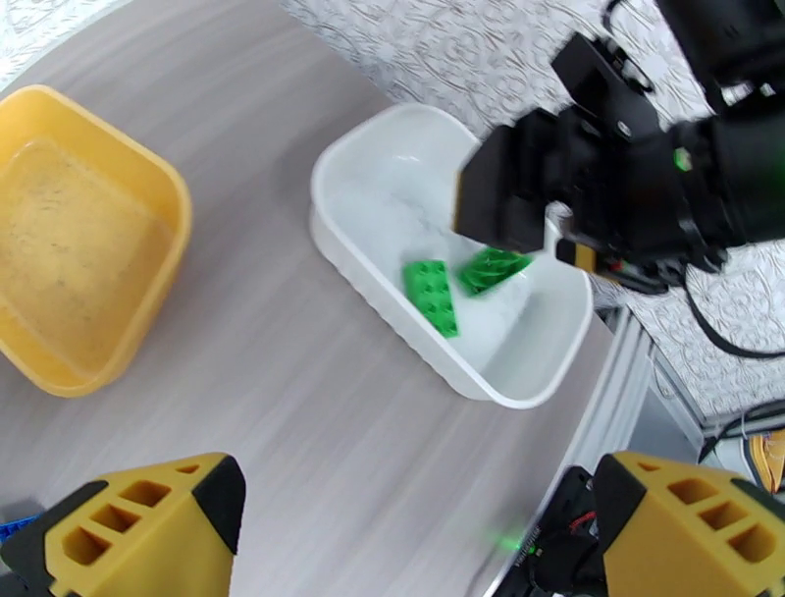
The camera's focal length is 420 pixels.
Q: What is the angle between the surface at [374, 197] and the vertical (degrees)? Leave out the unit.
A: 89
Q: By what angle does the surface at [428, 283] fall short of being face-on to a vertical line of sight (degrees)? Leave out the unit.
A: 10
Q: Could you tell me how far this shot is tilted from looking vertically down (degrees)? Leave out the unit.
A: 29
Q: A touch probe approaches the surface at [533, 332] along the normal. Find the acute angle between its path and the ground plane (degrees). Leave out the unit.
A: 18
